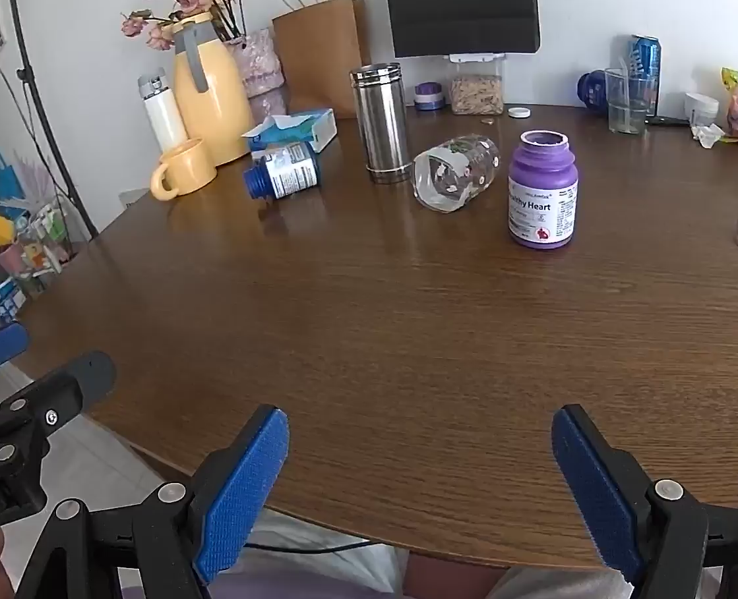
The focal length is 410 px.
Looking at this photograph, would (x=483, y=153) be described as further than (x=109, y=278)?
No

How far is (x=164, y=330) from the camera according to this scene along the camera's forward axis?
0.371 meters

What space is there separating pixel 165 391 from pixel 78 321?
0.244m

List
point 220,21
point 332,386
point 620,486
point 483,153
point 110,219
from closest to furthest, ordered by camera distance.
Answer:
point 620,486 → point 332,386 → point 483,153 → point 220,21 → point 110,219

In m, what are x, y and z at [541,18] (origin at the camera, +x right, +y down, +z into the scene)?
(0.303, -0.531, 0.573)

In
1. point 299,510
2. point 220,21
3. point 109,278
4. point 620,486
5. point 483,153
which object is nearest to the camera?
point 620,486

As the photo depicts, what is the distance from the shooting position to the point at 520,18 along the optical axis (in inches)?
19.68

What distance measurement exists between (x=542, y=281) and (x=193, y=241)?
0.428m

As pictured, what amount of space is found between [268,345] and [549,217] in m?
0.258

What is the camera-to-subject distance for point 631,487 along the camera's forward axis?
6.3cm

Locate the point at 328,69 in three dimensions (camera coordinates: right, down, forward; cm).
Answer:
(-9.4, -46.5, 72.9)

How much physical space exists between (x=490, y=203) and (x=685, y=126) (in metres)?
0.523

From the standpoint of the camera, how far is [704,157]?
439mm

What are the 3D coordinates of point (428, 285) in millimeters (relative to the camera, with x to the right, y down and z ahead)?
(50, -12, 339)

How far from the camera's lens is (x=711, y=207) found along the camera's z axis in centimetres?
34.2

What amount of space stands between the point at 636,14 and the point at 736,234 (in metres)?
0.505

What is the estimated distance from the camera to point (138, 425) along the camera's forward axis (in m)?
0.285

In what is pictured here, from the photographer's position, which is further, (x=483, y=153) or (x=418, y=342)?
(x=483, y=153)

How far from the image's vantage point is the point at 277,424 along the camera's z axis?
10.6 cm

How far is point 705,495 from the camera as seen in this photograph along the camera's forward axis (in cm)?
15.0

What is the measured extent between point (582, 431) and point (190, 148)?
0.706 m

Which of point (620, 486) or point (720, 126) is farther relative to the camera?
point (720, 126)

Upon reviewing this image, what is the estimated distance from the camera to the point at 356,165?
1.879 ft
